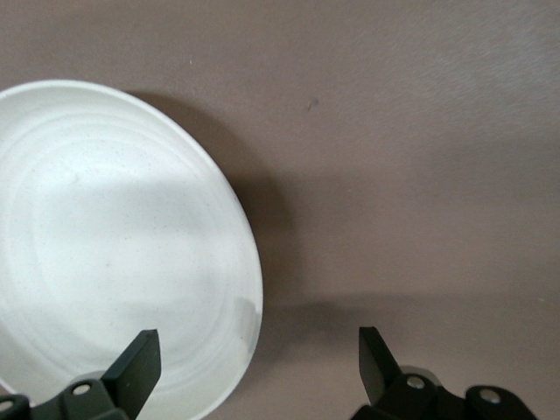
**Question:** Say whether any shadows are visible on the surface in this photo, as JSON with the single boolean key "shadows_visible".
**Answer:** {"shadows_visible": true}

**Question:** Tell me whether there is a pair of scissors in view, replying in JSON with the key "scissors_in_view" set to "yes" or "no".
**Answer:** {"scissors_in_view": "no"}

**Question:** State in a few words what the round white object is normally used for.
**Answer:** Serving or holding food

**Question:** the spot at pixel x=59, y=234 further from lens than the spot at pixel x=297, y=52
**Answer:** Yes

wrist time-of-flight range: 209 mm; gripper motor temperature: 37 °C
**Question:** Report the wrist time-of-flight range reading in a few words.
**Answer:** 209 mm

